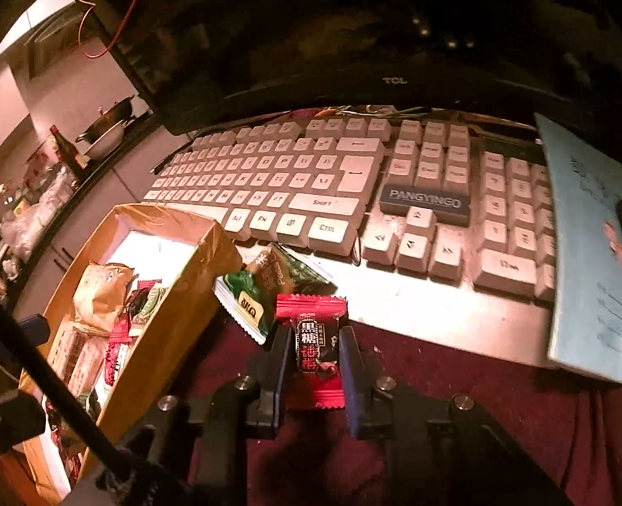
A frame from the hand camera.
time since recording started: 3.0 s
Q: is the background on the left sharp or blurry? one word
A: blurry
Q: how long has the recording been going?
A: 3.0 seconds
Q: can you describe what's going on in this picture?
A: a black two-fingered gripper is around a small red wrapped packet on a dark red cloth, with a green packet just behind it. there's a pale keyboard under a dark screen, a box of wrapped snacks on the left and a blue book or folder on the right. a cluttered kitchen counter shows in the background.
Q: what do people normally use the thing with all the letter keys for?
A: typing on a computer
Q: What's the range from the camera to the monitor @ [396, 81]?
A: about 0.167 m
